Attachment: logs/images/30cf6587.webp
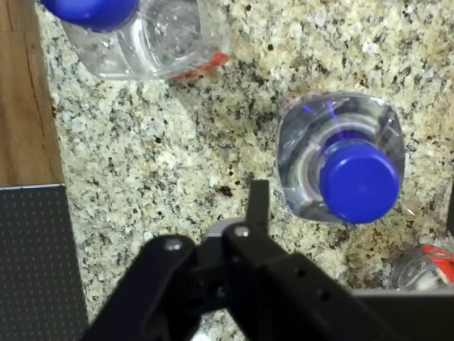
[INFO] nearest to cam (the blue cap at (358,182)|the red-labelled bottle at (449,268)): the blue cap
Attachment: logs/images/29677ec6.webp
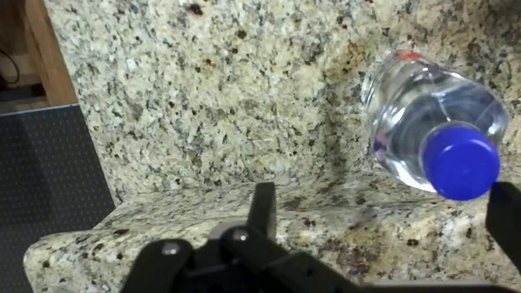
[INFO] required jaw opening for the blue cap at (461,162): 1.3 inches
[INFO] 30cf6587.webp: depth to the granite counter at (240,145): 13.2 inches
